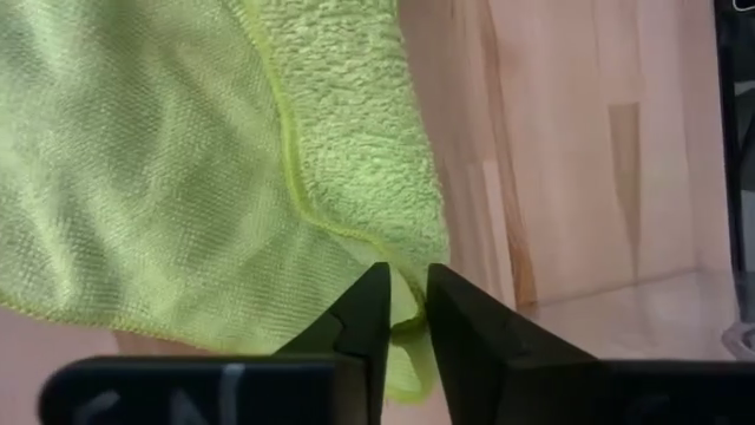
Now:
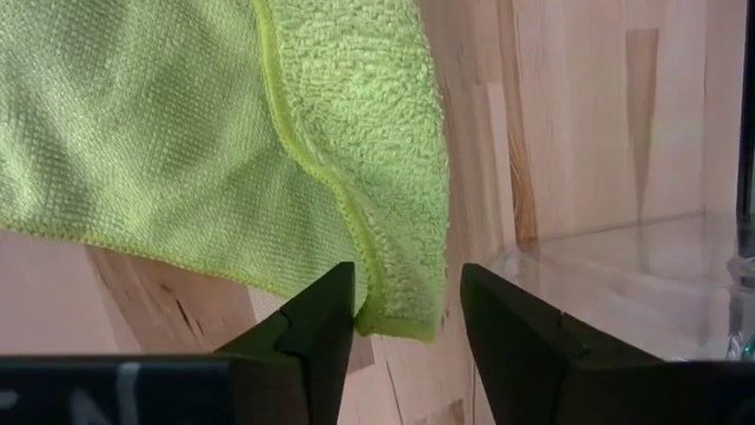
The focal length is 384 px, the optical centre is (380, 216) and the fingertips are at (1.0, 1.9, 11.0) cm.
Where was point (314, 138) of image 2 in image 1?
[328, 216]
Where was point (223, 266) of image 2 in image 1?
[239, 345]
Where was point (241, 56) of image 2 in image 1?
[259, 152]
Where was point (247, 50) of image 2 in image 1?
[264, 146]
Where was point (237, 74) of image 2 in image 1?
[256, 168]
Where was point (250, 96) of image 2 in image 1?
[267, 187]
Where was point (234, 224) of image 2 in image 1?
[250, 306]
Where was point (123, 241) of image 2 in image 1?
[148, 325]
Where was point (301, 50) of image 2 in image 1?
[317, 143]
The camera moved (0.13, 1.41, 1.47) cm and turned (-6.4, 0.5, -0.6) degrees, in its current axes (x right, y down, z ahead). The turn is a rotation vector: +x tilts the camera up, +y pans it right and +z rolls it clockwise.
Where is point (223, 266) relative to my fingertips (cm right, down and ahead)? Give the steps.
In image 1: (239, 345)
Lens distortion: small
Corrected for the turn = (239, 345) rotated by (6.4, -0.5, 0.6) degrees = (238, 298)
Shift in y = 298 - 266 = 32 px
Pixels from centre = 298 - 216 = 82 px
Depth = (focal length * move down - pixels from centre * move ahead) / shift = (384 * 1.41 - 82 * 1.47) / 32 = (541.44 - 120.54) / 32 = 420.9 / 32 = 13.2 cm
Right of the camera = (x - centre x) * depth / focal length = (223 - 380) * 13.2 / 384 = -5.4 cm
Down from the camera = (y - centre y) * depth / focal length = (266 - 216) * 13.2 / 384 = 1.7 cm
Offset = (right, down, depth) - fingertips = (-5.4, 1.7, 13.2) - (1.0, 1.9, 11.0) = (-6.4, -0.2, 2.2) cm
Between the fingers? no
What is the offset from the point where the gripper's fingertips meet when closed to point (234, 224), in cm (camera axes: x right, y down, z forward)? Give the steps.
In image 1: (250, 306)
Lens distortion: small
Corrected for the turn = (250, 306) rotated by (6.4, -0.5, 0.6) degrees = (248, 261)
Shift in y = 261 - 224 = 37 px
Pixels from centre = 261 - 216 = 45 px
Depth = (focal length * move down - pixels from centre * move ahead) / shift = (384 * 1.41 - 45 * 1.47) / 37 = (541.44 - 66.15) / 37 = 475.29 / 37 = 12.8 cm
Right of the camera = (x - centre x) * depth / focal length = (234 - 380) * 12.8 / 384 = -4.9 cm
Down from the camera = (y - centre y) * depth / focal length = (224 - 216) * 12.8 / 384 = 0.3 cm
Offset = (right, down, depth) - fingertips = (-4.9, 0.3, 12.8) - (1.0, 1.9, 11.0) = (-5.9, -1.6, 1.8) cm
Between the fingers? no
